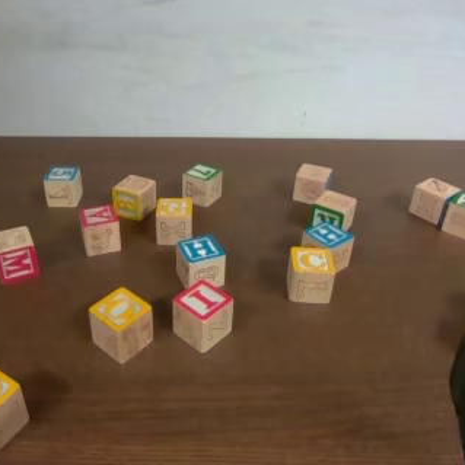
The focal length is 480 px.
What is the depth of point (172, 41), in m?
0.574
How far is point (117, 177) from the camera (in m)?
0.539
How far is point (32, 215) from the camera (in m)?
0.472
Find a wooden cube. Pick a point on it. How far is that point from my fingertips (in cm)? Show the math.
Where the fingertips would meet: at (185, 371), depth ~ 9.5 cm
Wooden cube: at (120, 314), depth ~ 30.5 cm
Ahead = object depth - fingertip depth = 30.5 - 9.5 = 21.0 cm
Right of the fingertips ~ -4.4 cm
Down from the fingertips ~ 3.7 cm
Distance = sqrt(ahead**2 + right**2 + down**2) = sqrt(21.0**2 + (-4.4)**2 + 3.7**2) = 21.8 cm
